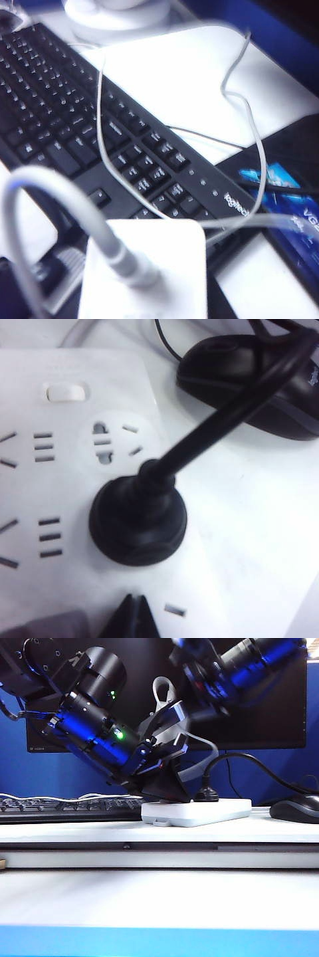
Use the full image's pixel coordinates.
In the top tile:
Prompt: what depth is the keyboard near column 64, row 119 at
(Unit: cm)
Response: Around 34.8 cm.

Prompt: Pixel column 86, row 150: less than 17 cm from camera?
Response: No.

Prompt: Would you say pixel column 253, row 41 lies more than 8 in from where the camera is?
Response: Yes.

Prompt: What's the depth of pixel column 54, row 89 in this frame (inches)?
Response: I'd say 15.0 in.

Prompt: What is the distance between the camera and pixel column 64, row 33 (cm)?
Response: The depth is 55.9 cm.

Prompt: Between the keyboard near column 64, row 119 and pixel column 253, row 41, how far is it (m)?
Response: About 0.336 m apart.

